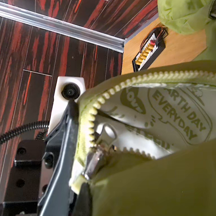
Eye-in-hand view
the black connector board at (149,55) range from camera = 55.9 cm
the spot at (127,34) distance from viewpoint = 77.3 cm
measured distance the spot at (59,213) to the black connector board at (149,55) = 50.6 cm
